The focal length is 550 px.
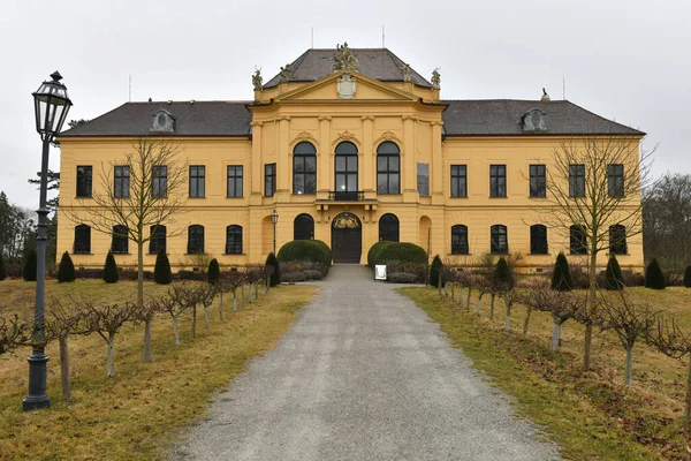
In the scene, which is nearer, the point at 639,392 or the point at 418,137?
the point at 639,392

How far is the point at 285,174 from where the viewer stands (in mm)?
36188

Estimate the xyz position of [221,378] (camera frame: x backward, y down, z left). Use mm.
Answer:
(-9797, 2627, 2198)

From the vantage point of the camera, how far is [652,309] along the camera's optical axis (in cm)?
2020

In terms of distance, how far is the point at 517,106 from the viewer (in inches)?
1631

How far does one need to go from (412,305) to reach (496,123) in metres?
24.3

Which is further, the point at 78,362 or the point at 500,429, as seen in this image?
the point at 78,362

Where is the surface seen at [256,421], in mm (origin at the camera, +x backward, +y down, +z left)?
(-7488, 2586, 1211)

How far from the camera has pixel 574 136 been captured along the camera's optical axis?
37250 millimetres

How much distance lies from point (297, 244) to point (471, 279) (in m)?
13.8

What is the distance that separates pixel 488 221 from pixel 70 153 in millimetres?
29718

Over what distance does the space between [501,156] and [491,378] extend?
103 ft

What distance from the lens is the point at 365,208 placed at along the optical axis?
3550 cm

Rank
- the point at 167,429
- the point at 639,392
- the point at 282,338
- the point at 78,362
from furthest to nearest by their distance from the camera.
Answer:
the point at 282,338, the point at 78,362, the point at 639,392, the point at 167,429

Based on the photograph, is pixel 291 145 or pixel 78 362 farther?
pixel 291 145

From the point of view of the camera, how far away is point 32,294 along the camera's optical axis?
955 inches

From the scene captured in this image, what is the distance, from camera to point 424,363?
436 inches

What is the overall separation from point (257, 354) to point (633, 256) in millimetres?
33408

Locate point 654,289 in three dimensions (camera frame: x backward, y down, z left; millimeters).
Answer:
(-25391, 2729, -14228)

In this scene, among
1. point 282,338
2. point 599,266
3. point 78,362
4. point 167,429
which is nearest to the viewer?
point 167,429

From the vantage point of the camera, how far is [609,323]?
9492mm

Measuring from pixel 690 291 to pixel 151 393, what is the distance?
25095 mm

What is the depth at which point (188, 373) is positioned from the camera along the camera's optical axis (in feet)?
33.6
